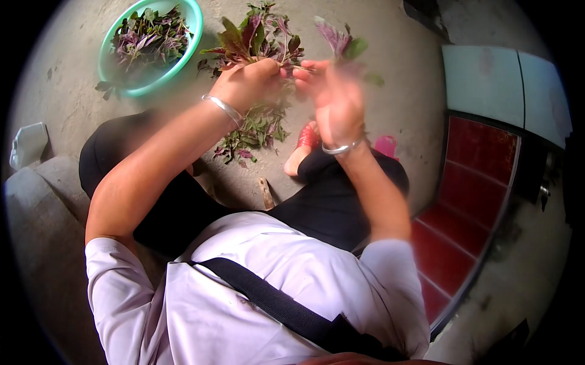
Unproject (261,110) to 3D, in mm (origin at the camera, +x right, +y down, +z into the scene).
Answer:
(-101, -241, 602)

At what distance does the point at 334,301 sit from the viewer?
162 mm

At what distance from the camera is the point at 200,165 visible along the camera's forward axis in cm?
59.2

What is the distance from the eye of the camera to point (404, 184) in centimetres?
35.4

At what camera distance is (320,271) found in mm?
191

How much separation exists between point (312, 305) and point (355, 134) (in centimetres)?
21.0

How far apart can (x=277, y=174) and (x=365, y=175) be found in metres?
0.491

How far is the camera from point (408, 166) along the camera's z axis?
1059 mm

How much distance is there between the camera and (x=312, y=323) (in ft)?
0.441

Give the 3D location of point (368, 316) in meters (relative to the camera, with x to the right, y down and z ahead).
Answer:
(0.082, 0.143, 0.146)

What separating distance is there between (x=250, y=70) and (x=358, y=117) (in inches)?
5.67

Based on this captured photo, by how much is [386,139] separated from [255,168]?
65.3 centimetres

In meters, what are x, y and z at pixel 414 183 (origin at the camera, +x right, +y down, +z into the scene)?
(0.872, 0.017, 1.121)

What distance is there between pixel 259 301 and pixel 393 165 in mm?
358

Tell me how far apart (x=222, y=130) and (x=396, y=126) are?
1.026 m

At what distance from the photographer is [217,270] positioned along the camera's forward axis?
0.587 ft

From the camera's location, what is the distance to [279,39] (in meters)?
0.539

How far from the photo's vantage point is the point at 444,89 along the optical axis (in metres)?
1.029
